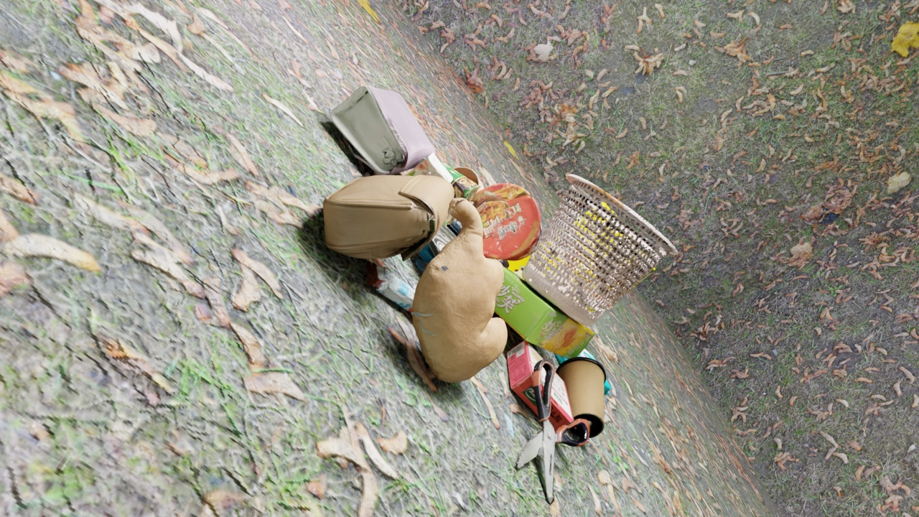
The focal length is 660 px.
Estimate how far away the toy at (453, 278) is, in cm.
79.6
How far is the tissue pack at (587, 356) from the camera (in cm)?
134.9
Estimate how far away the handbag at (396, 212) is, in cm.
84.1
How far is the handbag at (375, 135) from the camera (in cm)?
113.4
